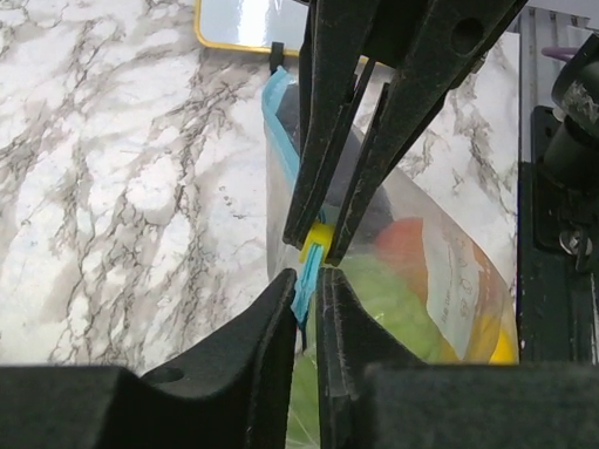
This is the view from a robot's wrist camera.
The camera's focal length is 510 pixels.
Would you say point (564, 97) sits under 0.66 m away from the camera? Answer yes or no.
yes

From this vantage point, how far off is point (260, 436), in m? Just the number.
0.08

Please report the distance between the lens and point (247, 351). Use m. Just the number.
0.09

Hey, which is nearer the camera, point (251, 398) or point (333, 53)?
point (251, 398)

